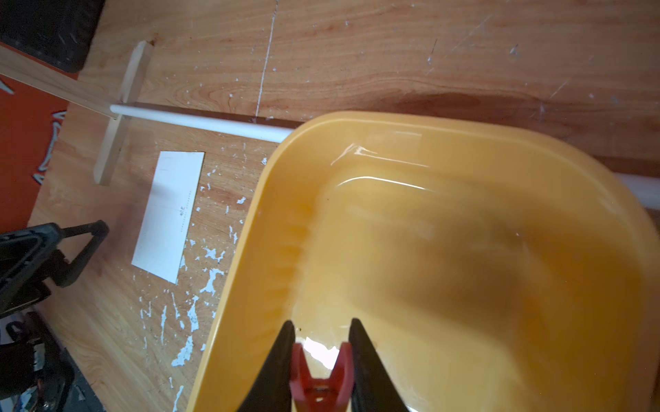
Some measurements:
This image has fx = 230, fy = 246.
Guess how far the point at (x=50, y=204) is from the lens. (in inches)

Approximately 18 inches.

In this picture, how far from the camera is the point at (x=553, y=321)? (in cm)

Approximately 11 centimetres.

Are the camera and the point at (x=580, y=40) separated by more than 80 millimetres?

Yes.

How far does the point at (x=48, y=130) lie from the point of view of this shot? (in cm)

Approximately 53 centimetres.

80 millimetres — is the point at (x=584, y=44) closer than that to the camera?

No.

